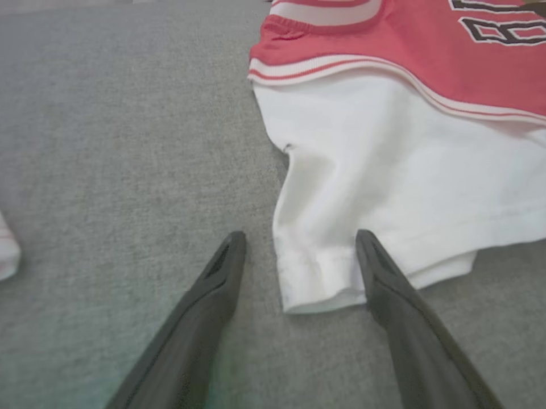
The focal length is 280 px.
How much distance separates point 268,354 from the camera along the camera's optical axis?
76mm

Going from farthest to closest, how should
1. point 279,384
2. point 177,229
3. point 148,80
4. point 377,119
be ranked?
point 148,80 > point 377,119 > point 177,229 > point 279,384

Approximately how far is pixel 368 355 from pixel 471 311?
0.04 meters

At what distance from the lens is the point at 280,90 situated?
13.8cm

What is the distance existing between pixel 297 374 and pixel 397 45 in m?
0.17

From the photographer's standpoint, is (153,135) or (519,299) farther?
(153,135)

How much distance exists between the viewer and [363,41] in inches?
6.13

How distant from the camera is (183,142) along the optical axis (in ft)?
0.38

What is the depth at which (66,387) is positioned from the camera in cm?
7.1

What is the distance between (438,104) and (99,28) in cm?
19.6

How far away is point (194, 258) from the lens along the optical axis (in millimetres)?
90

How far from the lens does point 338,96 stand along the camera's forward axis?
12.9 centimetres

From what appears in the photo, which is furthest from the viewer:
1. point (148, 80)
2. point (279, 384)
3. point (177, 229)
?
point (148, 80)

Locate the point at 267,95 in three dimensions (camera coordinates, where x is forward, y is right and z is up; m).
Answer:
(0.136, -0.002, 0.052)

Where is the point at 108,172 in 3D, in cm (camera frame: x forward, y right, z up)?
(10.7, -6.0, 1.2)

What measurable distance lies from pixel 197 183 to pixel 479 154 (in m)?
0.12

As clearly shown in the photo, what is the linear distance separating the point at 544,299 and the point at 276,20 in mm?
187

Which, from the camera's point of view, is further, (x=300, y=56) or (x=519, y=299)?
(x=300, y=56)

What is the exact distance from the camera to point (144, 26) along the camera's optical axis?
0.18 meters

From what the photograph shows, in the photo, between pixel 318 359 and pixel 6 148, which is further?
pixel 6 148

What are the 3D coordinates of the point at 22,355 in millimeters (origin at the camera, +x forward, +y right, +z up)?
(74, -66, -40)

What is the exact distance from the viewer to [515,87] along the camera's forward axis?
0.13m

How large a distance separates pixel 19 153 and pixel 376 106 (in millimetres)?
144
